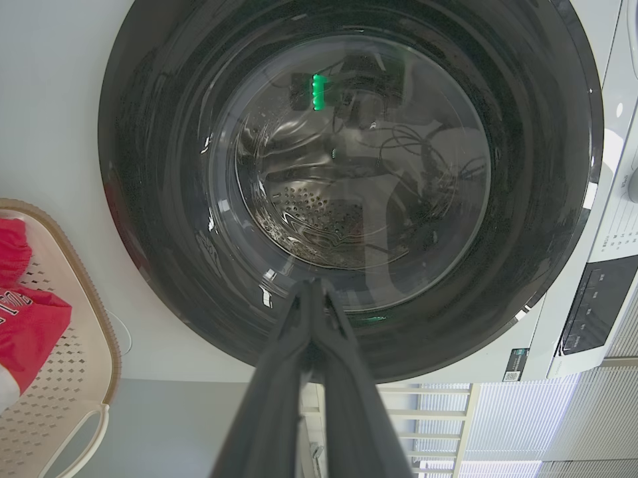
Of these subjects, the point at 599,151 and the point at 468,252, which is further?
the point at 468,252

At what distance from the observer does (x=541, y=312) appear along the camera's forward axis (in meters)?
0.375

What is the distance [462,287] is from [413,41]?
246 millimetres

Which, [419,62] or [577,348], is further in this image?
[577,348]

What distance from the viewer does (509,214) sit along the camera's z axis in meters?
0.308

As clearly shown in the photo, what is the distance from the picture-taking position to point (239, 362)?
0.464 m

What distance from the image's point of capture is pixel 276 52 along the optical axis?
0.921ft

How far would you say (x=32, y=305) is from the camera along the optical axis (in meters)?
0.289

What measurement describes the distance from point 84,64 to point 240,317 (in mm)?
298

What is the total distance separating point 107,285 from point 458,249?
0.435 meters

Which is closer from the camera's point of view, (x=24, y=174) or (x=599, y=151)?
(x=599, y=151)

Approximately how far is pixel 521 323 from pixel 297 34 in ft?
1.308

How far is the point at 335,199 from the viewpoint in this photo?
1.194ft

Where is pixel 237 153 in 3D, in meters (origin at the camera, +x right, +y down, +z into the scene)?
(-0.087, -0.092, 0.343)

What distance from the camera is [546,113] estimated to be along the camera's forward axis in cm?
26.0

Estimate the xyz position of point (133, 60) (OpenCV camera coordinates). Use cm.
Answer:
(-15.3, -14.8, 25.7)

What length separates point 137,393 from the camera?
657 mm

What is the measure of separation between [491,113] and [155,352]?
1.698ft

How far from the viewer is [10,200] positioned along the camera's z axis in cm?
29.4

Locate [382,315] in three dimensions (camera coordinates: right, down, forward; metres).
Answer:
(0.074, 0.089, 0.380)

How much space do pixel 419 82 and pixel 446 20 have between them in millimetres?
56
